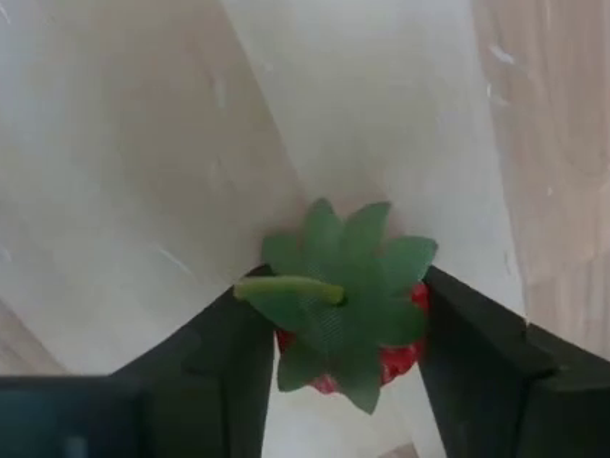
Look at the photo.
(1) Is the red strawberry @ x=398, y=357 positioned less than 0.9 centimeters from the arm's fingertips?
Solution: No.
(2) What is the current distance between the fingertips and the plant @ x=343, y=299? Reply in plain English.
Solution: The separation between the fingertips and the plant @ x=343, y=299 measures 16 millimeters.
